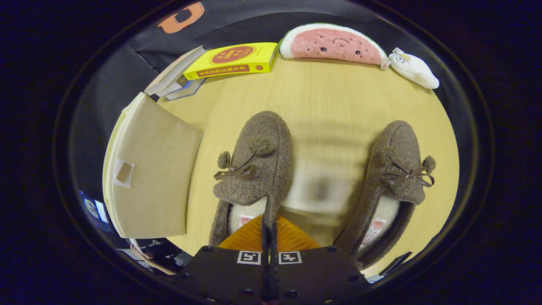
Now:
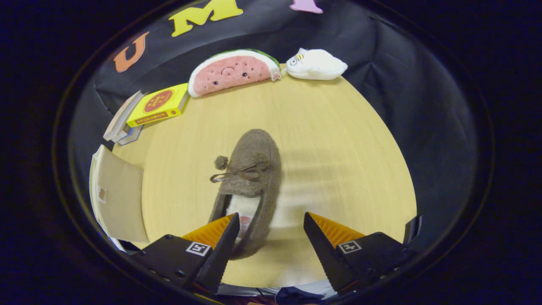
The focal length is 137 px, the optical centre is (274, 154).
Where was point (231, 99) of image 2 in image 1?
[343, 73]
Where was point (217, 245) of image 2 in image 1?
on the gripper
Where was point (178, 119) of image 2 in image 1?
[263, 77]
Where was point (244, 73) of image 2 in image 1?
[357, 51]
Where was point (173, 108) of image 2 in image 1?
[260, 62]
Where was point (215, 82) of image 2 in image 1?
[322, 48]
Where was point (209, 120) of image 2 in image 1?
[322, 88]
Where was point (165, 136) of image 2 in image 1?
[246, 95]
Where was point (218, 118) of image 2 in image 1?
[334, 90]
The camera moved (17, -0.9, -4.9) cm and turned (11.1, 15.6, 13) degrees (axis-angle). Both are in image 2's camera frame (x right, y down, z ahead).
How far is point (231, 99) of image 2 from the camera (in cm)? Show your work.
Same point in image 1: (343, 73)
Lens distortion: too large to triangulate
Estimated depth ~ 36.0 cm
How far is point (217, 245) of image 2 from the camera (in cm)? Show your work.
Same point in image 1: it moves with the camera, so can't triangulate
Estimated depth ~ 7.3 cm
